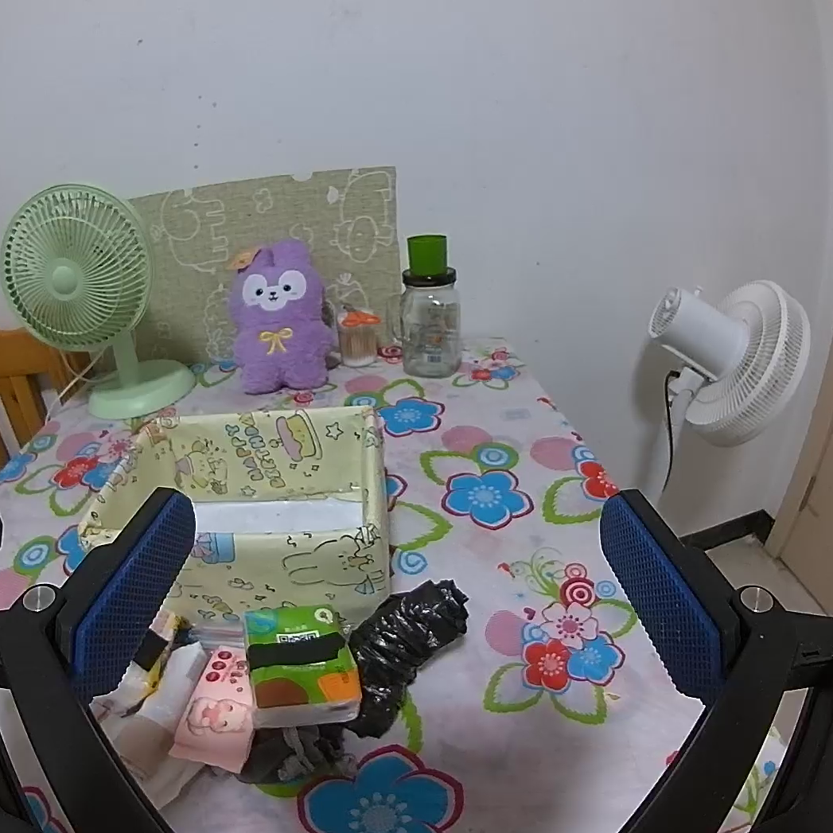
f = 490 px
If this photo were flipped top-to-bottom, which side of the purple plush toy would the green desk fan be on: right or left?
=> left
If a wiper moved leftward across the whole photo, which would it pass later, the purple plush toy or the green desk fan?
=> the green desk fan
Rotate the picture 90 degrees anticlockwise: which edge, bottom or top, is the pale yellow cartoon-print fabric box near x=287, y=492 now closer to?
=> bottom
